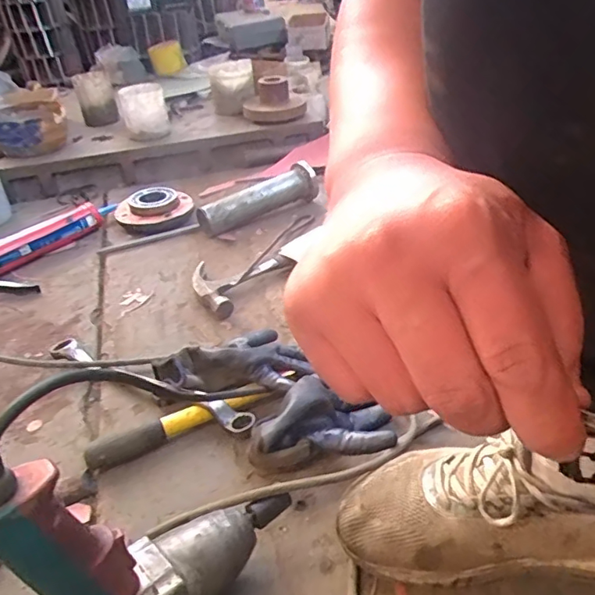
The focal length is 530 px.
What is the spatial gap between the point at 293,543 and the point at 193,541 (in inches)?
4.41

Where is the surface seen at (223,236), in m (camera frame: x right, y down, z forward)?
(-0.139, -0.115, 1.002)

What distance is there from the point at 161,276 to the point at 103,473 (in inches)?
15.89

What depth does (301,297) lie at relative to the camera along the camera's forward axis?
20.3 cm

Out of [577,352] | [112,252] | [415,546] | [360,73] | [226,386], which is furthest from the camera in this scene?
[112,252]

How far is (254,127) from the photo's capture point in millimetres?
1305

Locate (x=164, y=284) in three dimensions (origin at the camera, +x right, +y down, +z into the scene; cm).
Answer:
(-22.2, -2.1, 88.8)

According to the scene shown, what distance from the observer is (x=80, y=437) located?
0.630 meters

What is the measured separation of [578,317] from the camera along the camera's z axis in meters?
0.195

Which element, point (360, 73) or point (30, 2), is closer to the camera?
point (360, 73)

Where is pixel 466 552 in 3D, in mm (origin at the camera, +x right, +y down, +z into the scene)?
(139, 209, 437)

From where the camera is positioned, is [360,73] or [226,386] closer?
[360,73]

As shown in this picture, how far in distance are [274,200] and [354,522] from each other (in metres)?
0.701

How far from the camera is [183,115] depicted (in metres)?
1.403

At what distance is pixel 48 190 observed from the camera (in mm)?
1248

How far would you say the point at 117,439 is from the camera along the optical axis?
0.578 m

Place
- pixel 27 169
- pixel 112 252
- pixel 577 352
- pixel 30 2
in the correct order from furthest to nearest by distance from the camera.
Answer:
pixel 30 2
pixel 27 169
pixel 112 252
pixel 577 352

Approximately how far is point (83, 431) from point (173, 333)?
19.2cm

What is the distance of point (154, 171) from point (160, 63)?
0.783m

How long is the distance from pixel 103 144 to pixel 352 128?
1.141m

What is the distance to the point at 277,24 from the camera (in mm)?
2054

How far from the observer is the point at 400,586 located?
1.528ft

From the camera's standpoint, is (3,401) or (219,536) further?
(3,401)
